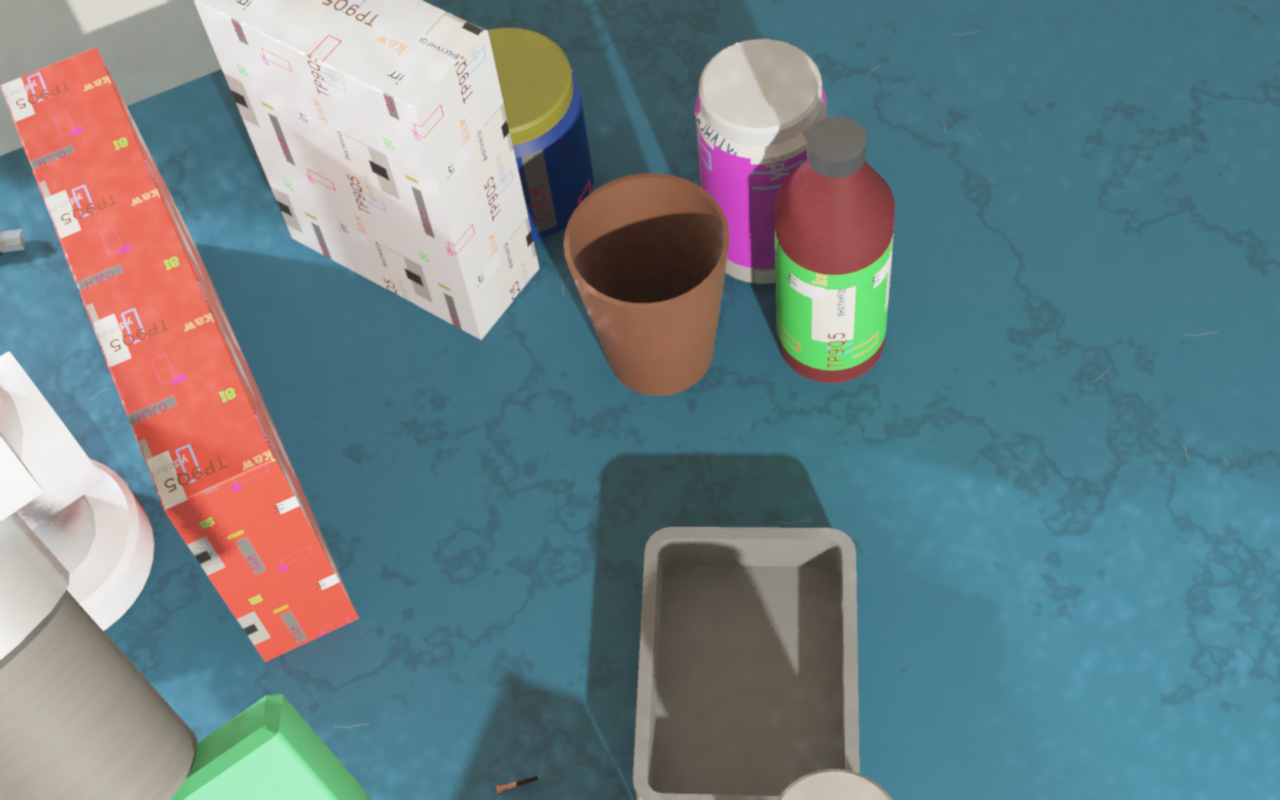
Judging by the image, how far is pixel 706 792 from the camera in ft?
3.014

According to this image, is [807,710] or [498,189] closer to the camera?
[807,710]

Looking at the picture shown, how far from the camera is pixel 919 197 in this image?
110.8 centimetres

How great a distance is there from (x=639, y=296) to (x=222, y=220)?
0.285 metres

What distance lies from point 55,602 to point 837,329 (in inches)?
22.11

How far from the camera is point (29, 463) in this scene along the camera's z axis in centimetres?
89.0

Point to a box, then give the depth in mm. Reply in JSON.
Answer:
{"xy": [176, 359], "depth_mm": 864}

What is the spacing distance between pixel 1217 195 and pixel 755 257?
0.293m

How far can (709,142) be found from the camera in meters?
0.984

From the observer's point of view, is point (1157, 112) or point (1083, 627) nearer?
point (1083, 627)

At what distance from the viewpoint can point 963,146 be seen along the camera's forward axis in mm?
1126

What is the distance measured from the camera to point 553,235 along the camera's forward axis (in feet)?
3.656

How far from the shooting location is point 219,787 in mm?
539

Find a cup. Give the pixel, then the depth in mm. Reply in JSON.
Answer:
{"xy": [651, 263], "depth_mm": 1044}

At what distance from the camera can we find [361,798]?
56.8 centimetres

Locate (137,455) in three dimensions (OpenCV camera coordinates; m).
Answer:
(-0.300, 0.033, 1.054)

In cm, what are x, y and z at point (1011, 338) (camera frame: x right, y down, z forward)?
(22.1, -3.7, 105.0)

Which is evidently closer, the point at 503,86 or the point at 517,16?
the point at 503,86

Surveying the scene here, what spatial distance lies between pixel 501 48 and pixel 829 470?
318 mm
